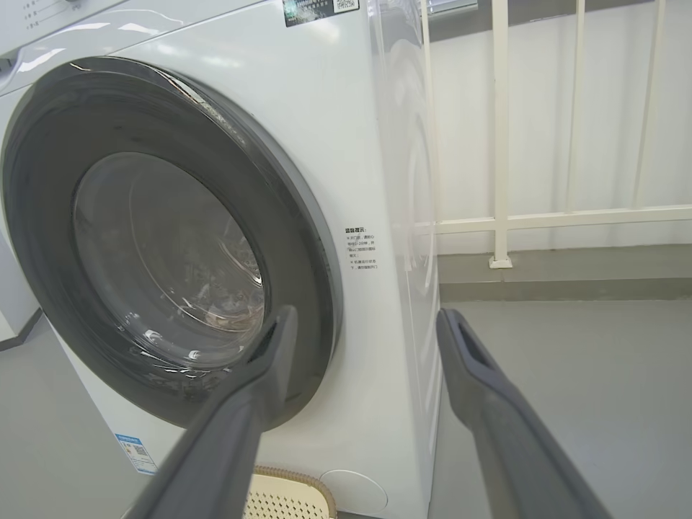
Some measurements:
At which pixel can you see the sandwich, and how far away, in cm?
No sandwich in view
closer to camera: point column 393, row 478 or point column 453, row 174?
point column 393, row 478
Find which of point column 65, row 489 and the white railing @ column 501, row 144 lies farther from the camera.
white railing @ column 501, row 144
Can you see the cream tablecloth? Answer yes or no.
No
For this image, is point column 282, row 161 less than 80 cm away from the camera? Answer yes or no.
Yes
